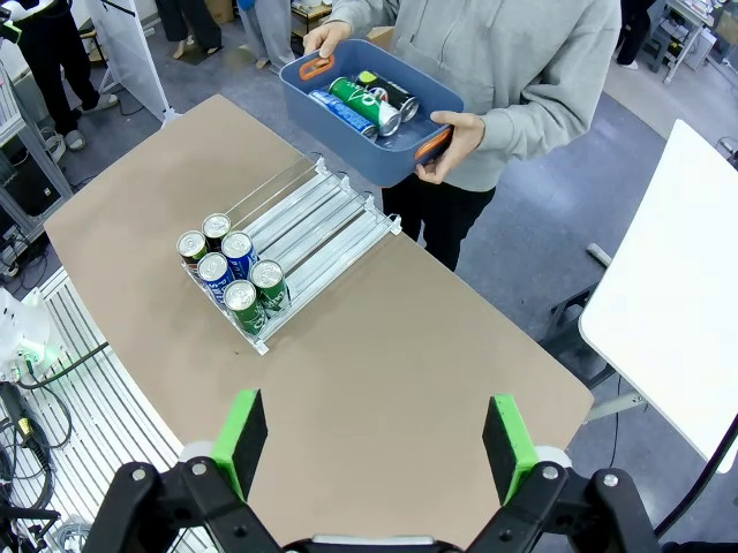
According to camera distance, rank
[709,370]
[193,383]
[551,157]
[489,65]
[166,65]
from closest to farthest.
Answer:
[489,65], [193,383], [709,370], [551,157], [166,65]

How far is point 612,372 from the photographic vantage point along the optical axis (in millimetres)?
1503

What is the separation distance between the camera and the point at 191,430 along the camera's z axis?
65.6 cm

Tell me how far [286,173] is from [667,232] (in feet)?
3.322

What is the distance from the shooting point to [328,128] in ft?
2.073

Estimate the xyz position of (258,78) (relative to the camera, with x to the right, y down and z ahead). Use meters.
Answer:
(-0.669, -1.282, 2.274)

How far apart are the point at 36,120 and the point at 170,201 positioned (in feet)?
8.005

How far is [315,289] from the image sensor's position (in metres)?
0.778

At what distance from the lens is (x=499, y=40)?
571mm

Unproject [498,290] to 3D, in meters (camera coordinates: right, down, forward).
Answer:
(0.590, 0.016, 1.813)

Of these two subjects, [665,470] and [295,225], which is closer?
[295,225]

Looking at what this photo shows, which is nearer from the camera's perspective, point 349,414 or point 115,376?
point 349,414

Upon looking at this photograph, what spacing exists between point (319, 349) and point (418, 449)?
24.7cm

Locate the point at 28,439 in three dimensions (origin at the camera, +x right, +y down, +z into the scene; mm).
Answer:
(-785, 352, 678)

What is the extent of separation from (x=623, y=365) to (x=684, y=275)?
0.370m

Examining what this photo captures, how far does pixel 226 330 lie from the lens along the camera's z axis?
0.738 metres

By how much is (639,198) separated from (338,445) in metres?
2.406

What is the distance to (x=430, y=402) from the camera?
0.705 meters

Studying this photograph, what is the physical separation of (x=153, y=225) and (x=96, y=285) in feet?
0.606

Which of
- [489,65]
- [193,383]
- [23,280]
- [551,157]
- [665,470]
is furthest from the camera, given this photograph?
[551,157]

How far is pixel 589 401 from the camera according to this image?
72.2 centimetres

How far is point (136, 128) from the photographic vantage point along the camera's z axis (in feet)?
6.774

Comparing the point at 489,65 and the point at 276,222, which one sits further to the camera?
the point at 276,222
